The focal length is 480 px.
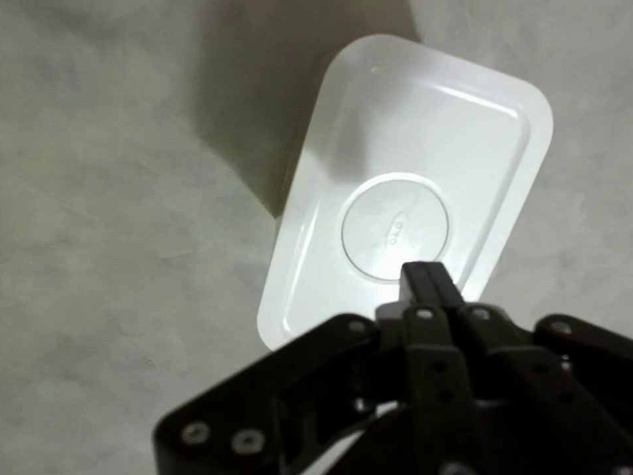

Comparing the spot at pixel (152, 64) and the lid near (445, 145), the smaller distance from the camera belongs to the lid near (445, 145).
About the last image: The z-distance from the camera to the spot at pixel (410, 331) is 11.8 cm.
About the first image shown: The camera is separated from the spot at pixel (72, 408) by 46.0 cm.
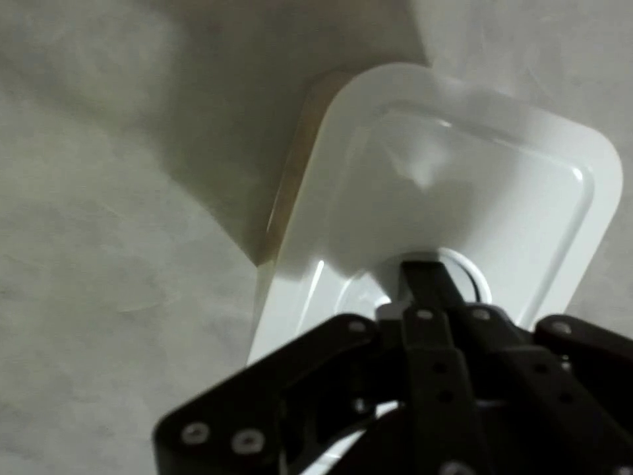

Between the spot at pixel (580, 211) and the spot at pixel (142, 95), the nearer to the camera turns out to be the spot at pixel (580, 211).
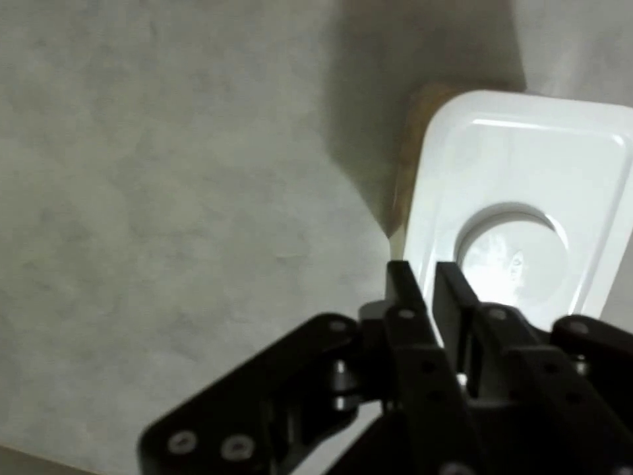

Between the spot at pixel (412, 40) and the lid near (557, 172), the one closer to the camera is the lid near (557, 172).
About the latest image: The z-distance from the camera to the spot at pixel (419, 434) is 7.6 cm.
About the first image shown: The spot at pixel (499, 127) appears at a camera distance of 20.5 cm.
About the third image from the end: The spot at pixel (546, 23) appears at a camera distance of 34.3 cm.
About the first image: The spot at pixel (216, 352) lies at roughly 44.3 cm from the camera.
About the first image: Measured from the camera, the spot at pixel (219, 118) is 36.0 cm away.
